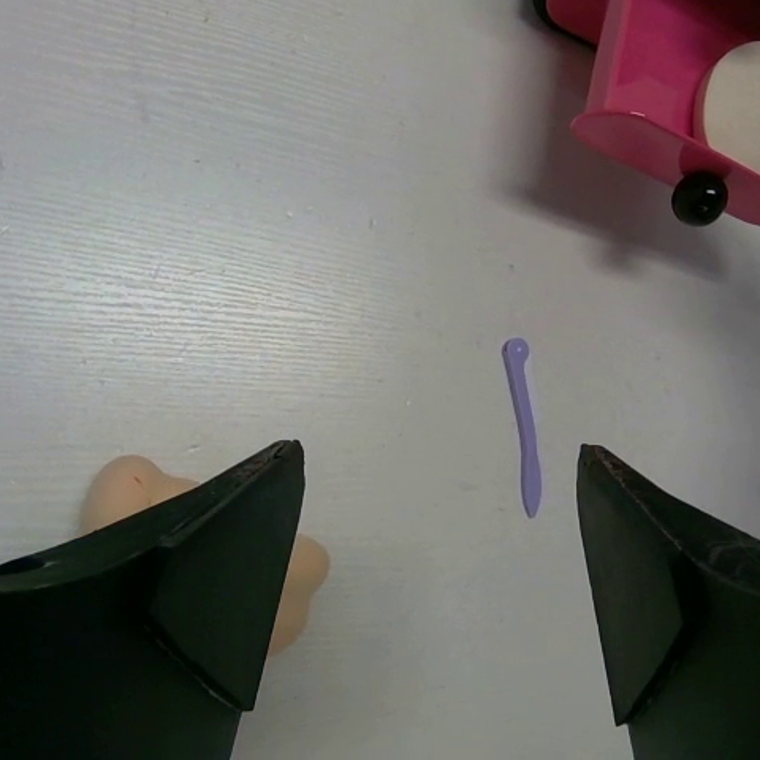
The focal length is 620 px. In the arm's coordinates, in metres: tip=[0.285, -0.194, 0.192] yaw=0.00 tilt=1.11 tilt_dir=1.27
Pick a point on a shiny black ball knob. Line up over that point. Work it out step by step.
Shiny black ball knob: at (702, 193)
Where the gripper would land: (265, 464)
Gap right in the image ≈ 0.213 m
Gap up in the image ≈ 0.151 m
Image right, in the arm's axes = (cos(yaw), sin(yaw)) = (cos(0.00), sin(0.00)) = (1.000, 0.000)
Image up, in the arm's axes = (-sin(yaw), cos(yaw)) = (0.000, 1.000)
Move = gap right × image right + gap up × image up = 0.213 × (1.000, 0.000) + 0.151 × (0.000, 1.000) = (0.213, 0.151) m
Target = tip + move = (0.285, -0.194) + (0.213, 0.151) = (0.498, -0.043) m
Length of the move = √(0.213² + 0.151²) = 0.261 m
Lined up to begin with (within 0.02 m)? 0.261 ≥ 0.02, so no
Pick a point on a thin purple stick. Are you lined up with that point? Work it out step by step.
Thin purple stick: at (515, 349)
Where the gripper would land: (265, 464)
Gap right in the image ≈ 0.141 m
Gap up in the image ≈ 0.069 m
Image right, in the arm's axes = (cos(yaw), sin(yaw)) = (cos(0.00), sin(0.00)) = (1.000, 0.000)
Image up, in the arm's axes = (-sin(yaw), cos(yaw)) = (0.000, 1.000)
Move = gap right × image right + gap up × image up = 0.141 × (1.000, 0.000) + 0.069 × (0.000, 1.000) = (0.141, 0.069) m
Target = tip + move = (0.285, -0.194) + (0.141, 0.069) = (0.426, -0.125) m
Length of the move = √(0.141² + 0.069²) = 0.157 m
Lined up (within 0.02 m)? 0.157 ≥ 0.02, so no
